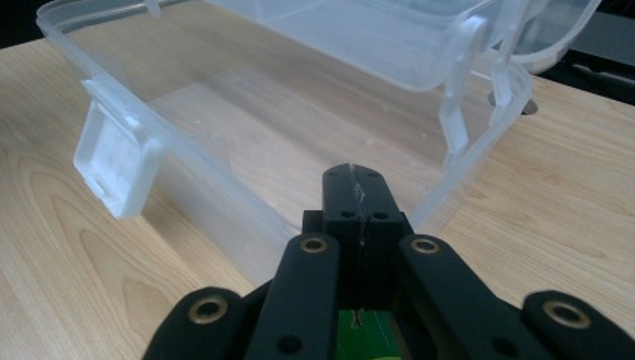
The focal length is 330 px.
[INFO] the spot at 529,138 depth value (inches): 12.6
[INFO] the spot at 123,62 observed depth (inches): 12.2
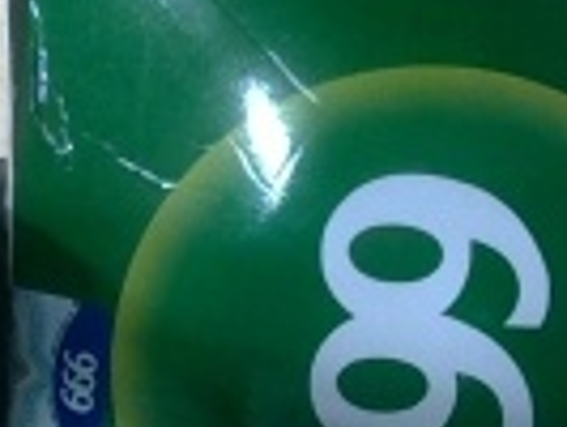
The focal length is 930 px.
[INFO] the spot at 347,390 depth value (inches): 3.3
[INFO] the spot at 151,134 observed depth (inches): 3.1
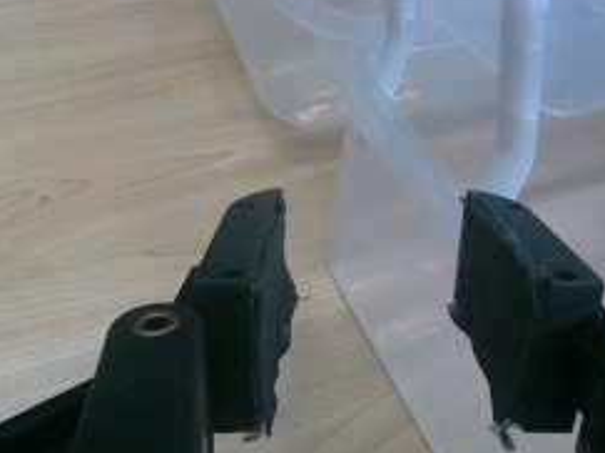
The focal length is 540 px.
[INFO] the spot at 404,155 depth value (inches): 6.2
[INFO] the spot at 297,337 observed depth (inches): 8.8
